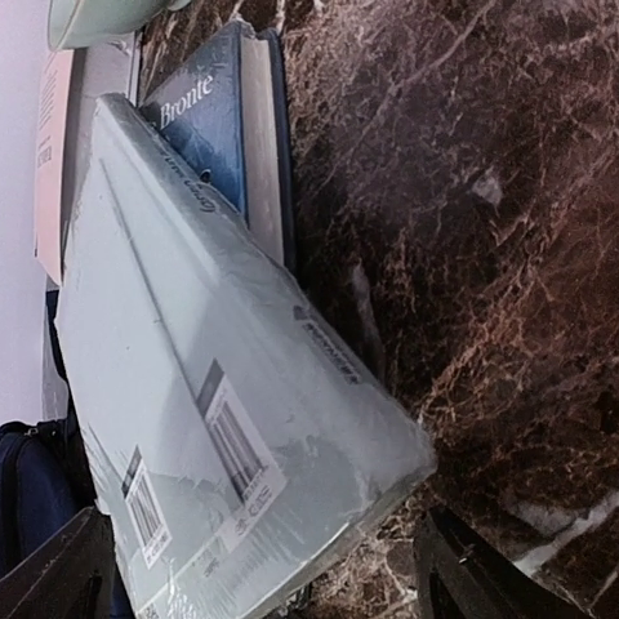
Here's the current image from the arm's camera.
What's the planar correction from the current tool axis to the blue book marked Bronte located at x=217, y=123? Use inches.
Left: 0.6 inches and up: 3.3 inches
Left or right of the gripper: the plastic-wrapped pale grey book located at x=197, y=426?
Left
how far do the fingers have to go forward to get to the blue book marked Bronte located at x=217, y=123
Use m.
0.090 metres
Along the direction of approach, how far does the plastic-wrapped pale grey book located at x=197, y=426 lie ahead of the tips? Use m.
0.017 metres
